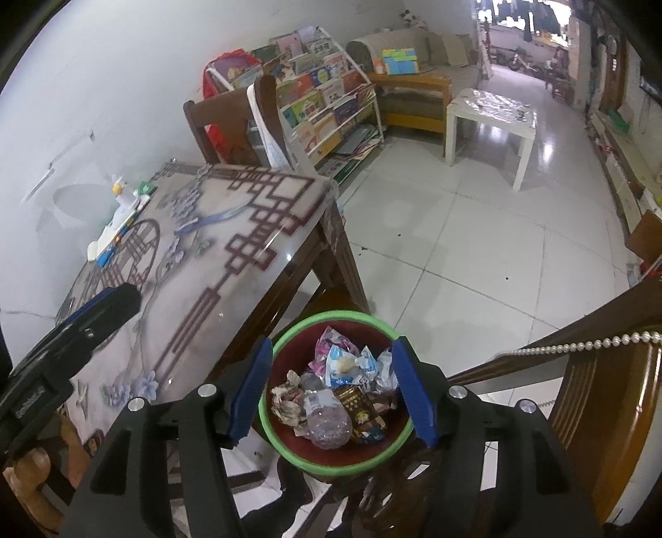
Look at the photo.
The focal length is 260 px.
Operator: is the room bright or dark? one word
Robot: Bright
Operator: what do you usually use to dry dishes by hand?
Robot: A dish towel
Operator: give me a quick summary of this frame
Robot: A gripper is holding a trash container full of wrappers and a plastic bottle next to a covered table, in a tiled living room with a sofa and a rack of books.
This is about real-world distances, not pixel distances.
Operator: Find the distance between the spot at (496, 111) and the spot at (532, 358).
Robot: They're about 1584 millimeters apart.
Operator: What is the depth value of the spot at (213, 349)?
Robot: Around 350 millimeters.
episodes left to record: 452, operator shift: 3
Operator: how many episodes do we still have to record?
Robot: There are 452 episodes left to record.
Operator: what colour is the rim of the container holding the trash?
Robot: Green
Operator: Could you work out the distance between the spot at (178, 108) and the bin @ (290, 447)?
Robot: About 1280 millimeters, straight-line.
Operator: Is it the bin @ (290, 447) or the spot at (281, 214) that's farther from the camera?
Robot: The spot at (281, 214) is the farther one.
